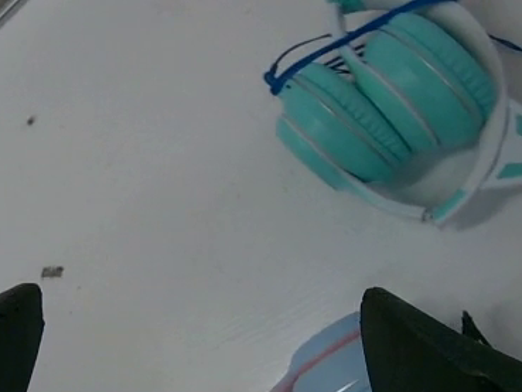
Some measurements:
Q: If grasping right here misses the headphones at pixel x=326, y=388, should the retry be further to the left or right in the camera view?
A: right
Q: If a tool sits on the right side of the headphones in the camera's view and pushes it sideways, will the headphones move away from the gripper?
A: no
